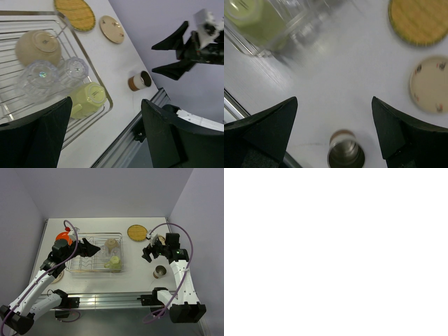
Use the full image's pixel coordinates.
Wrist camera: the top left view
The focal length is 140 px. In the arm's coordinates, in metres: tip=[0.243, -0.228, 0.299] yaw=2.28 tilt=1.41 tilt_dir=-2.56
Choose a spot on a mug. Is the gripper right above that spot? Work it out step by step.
Mug: pixel (89, 98)
Going straight down, the gripper lands at: (40, 131)
Offset right in the picture: about 0.058 m
Offset up in the picture: about 0.064 m
Picture right, in the arm's axes = (cos(yaw), sin(yaw)) = (cos(2.28), sin(2.28)) = (-0.651, 0.759)
Picture up, in the arm's axes = (-sin(yaw), cos(yaw)) = (-0.759, -0.651)
Move = offset right * picture right + offset up * picture up = 0.058 * (-0.651, 0.759) + 0.064 * (-0.759, -0.651) = (-0.086, 0.002) m
Target = tip + move = (0.243, -0.228) + (-0.086, 0.002) = (0.157, -0.226) m
Length of the move = sqrt((-0.086)^2 + 0.002^2) = 0.086 m
Lined up (within 0.02 m)? 0.086 >= 0.02, so no
